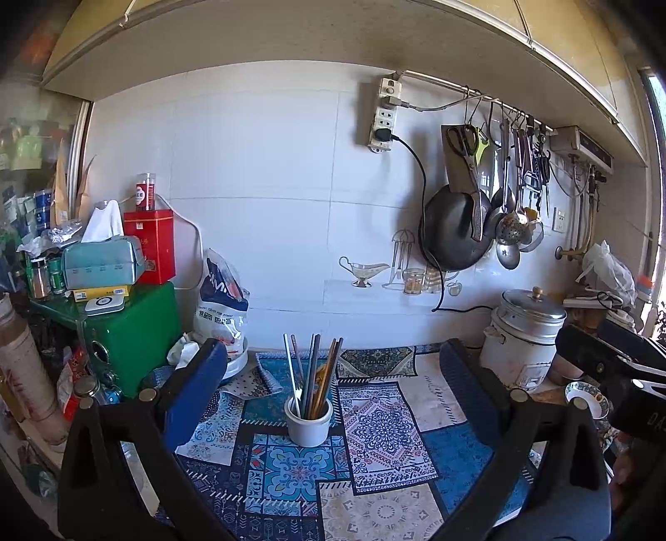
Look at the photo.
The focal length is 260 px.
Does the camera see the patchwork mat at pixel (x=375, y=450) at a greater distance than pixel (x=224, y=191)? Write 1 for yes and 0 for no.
0
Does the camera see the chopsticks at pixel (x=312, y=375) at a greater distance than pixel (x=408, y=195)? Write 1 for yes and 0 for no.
0
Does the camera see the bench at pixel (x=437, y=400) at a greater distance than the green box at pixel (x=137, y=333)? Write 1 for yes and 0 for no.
1
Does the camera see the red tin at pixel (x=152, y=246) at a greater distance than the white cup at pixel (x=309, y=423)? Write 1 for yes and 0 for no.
1
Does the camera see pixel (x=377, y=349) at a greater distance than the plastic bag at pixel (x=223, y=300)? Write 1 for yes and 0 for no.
1
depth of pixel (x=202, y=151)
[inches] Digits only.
21.9
